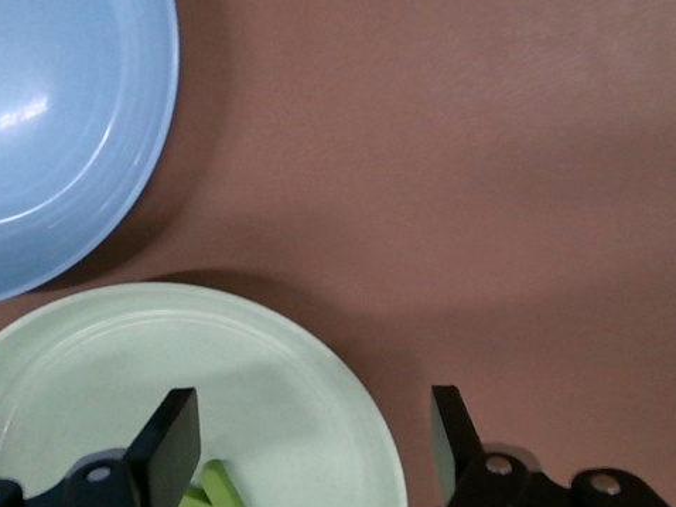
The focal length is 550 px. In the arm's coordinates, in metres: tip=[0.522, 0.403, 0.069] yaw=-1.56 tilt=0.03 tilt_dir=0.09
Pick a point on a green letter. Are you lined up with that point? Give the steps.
Green letter: pixel (210, 506)
Where the gripper would land: (322, 347)
Error right in the picture: about -0.050 m
Error up in the picture: about -0.073 m
Picture right, in the arm's axes = (cos(yaw), sin(yaw)) = (cos(-1.56), sin(-1.56)) = (0.011, -1.000)
Picture up, in the arm's axes = (-sin(yaw), cos(yaw)) = (1.000, 0.011)
Move = error right * picture right + error up * picture up = -0.050 * (0.011, -1.000) + (-0.073) * (1.000, 0.011) = (-0.074, 0.049) m
New position = tip + move = (0.522, 0.403) + (-0.074, 0.049) = (0.448, 0.452) m
Distance to move = sqrt((-0.074)^2 + 0.049^2) = 0.089 m
Lined up (within 0.02 m)? 0.089 >= 0.02, so no
